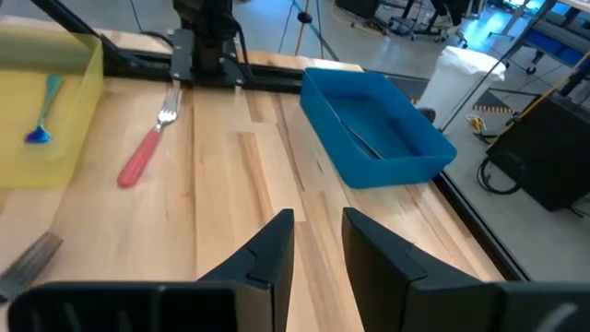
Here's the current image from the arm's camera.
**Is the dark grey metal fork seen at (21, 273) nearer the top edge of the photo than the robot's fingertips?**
No.

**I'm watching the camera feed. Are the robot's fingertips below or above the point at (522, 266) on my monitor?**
Above.

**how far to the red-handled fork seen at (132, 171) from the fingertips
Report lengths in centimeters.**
32.8 cm.

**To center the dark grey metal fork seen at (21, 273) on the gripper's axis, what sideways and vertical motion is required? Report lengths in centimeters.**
24.4 cm left / 11.9 cm down.

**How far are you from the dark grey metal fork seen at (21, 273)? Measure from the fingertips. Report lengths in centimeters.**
29.3 cm.

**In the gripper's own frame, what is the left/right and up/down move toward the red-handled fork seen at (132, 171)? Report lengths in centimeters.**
20.7 cm left / 7.6 cm down.

